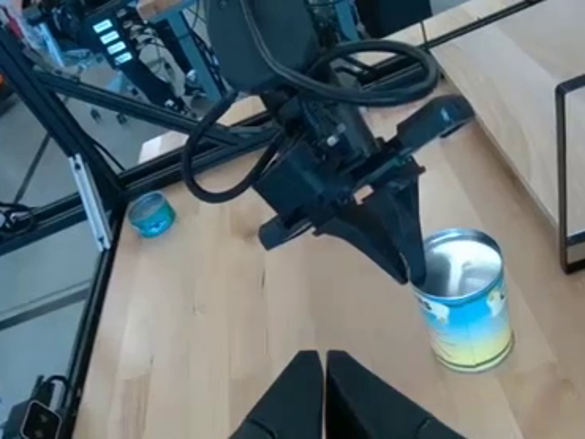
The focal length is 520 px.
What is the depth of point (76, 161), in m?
0.779
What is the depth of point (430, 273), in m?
0.379
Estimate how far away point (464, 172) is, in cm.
57.2
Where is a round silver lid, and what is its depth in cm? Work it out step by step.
Pixel: (467, 289)
Endpoints: (427, 264), (501, 264)
Apparent size = 501 - 427 = 74 px
True size ≈ 5.1 cm
Depth = focal length × true size / apparent size = 520 × 5.1 / 74 = 35.8 cm
